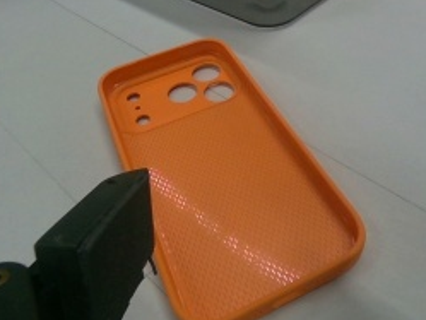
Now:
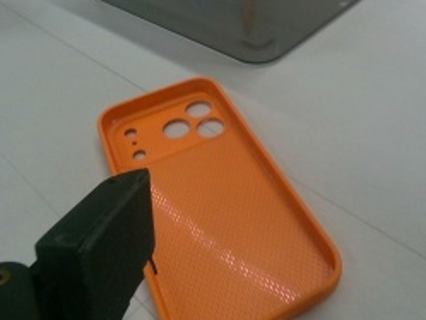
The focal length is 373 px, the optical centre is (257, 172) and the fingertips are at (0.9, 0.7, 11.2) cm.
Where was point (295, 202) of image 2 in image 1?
[312, 169]
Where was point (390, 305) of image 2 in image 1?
[419, 278]
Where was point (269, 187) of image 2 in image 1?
[283, 153]
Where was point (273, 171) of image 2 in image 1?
[288, 136]
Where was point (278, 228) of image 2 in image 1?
[293, 197]
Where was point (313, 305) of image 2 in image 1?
[334, 276]
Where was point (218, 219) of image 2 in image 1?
[228, 188]
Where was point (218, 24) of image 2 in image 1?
out of view
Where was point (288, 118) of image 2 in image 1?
[302, 83]
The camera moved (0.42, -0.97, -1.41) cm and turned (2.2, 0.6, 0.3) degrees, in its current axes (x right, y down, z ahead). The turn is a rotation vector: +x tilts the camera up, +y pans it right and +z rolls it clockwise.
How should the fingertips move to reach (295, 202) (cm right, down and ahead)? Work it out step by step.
In image 1: (312, 169)
Lens distortion: small
Without the rotation = (312, 169) rotated by (-2.2, -0.6, -0.3) degrees = (308, 183)
Parallax in y = 183 - 202 = -19 px
Pixels from centre = 183 - 172 = 11 px
Depth = (focal length · move down - pixels from centre · move ahead) / parallax = (373 · (-0.97) - 11 · (-1.41)) / (-19) = (-361.81 - (-15.51)) / (-19) = -346.3 / (-19) = 18.2 cm
Right of the camera = (x - centre x) · depth / focal length = (295 - 257) · 18.2 / 373 = 1.9 cm
Down from the camera = (y - centre y) · depth / focal length = (202 - 172) · 18.2 / 373 = 1.5 cm
From the fingertips = (right, down, depth) - fingertips = (1.9, 1.5, 18.2) - (0.9, 0.7, 11.2) = (1.0, 0.8, 7.0) cm
If I closed now, would that point be between the fingertips? no
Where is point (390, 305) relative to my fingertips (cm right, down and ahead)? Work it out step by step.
In image 1: (419, 278)
Lens distortion: small
Without the rotation = (419, 278) rotated by (-2.2, -0.6, -0.3) degrees = (417, 292)
Parallax in x = 417 - 390 = 27 px
Pixels from centre = 417 - 257 = 160 px
Depth = (focal length · move right - pixels from centre · move ahead) / parallax = (373 · 0.42 - 160 · (-1.41)) / 27 = (156.66 - (-225.6)) / 27 = 382.26 / 27 = 14.2 cm
Right of the camera = (x - centre x) · depth / focal length = (390 - 257) · 14.2 / 373 = 5.1 cm
Down from the camera = (y - centre y) · depth / focal length = (305 - 172) · 14.2 / 373 = 5.1 cm
From the fingertips = (right, down, depth) - fingertips = (5.1, 5.1, 14.2) - (0.9, 0.7, 11.2) = (4.2, 4.4, 3.0) cm
If I closed now, would that point be between the fingertips? no
